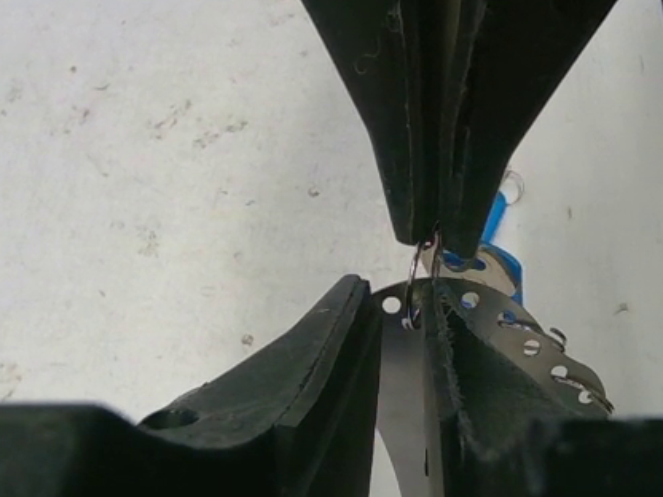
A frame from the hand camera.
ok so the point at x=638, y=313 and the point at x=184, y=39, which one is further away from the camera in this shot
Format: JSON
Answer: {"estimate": "point at x=184, y=39"}
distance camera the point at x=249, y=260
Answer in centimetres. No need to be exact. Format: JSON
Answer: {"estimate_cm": 32}
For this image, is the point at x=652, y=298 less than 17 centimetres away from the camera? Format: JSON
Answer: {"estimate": false}
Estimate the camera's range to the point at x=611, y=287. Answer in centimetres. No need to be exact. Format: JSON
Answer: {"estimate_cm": 28}
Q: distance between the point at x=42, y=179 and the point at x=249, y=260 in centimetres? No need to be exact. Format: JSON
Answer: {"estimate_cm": 13}
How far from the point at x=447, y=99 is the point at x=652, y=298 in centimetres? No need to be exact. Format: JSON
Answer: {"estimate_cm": 20}
